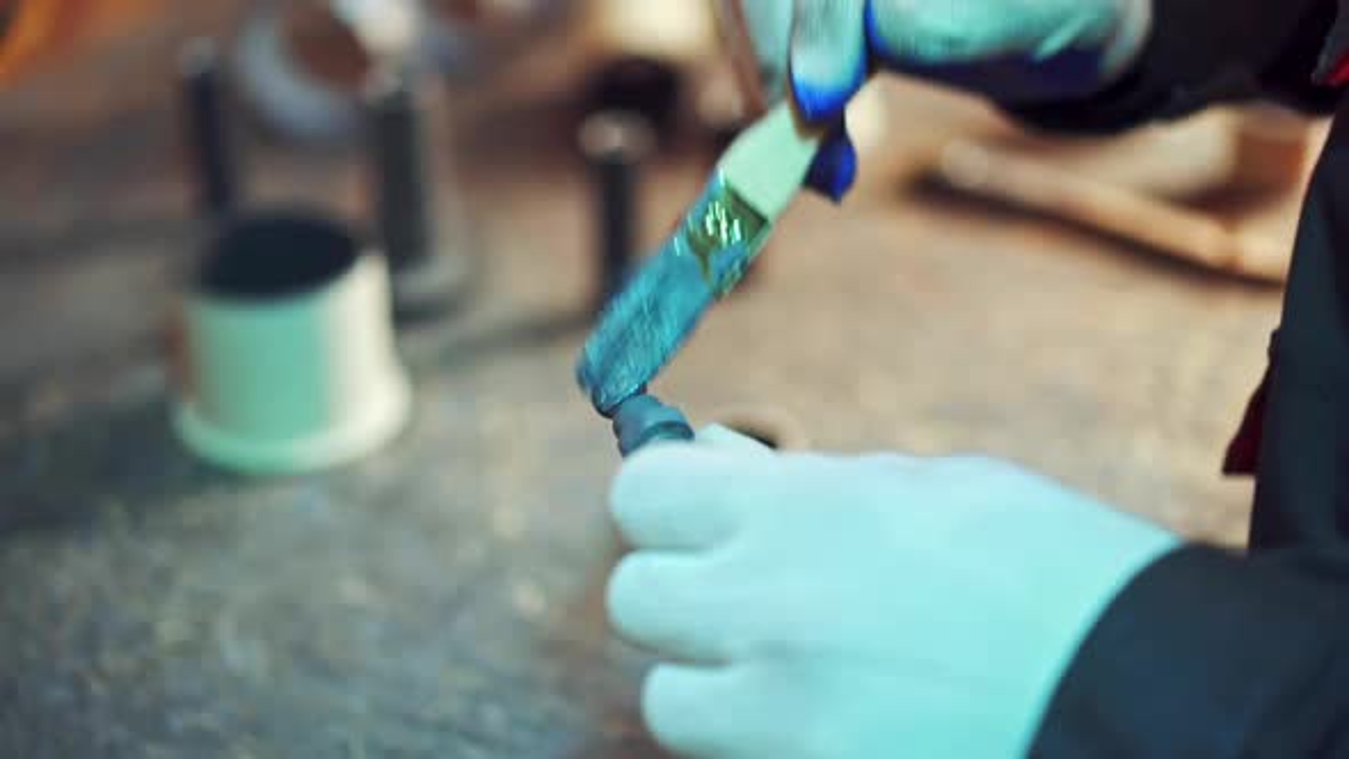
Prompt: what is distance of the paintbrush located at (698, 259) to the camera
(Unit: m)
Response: approx. 0.799 metres

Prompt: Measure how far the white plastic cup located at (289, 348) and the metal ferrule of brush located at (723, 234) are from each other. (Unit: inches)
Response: approx. 13.1 inches

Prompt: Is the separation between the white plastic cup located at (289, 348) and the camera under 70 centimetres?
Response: no

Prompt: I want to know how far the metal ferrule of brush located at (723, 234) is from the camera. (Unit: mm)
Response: approx. 804 millimetres

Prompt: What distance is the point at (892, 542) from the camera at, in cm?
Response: approx. 71.5 centimetres

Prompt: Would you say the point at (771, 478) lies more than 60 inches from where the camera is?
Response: no

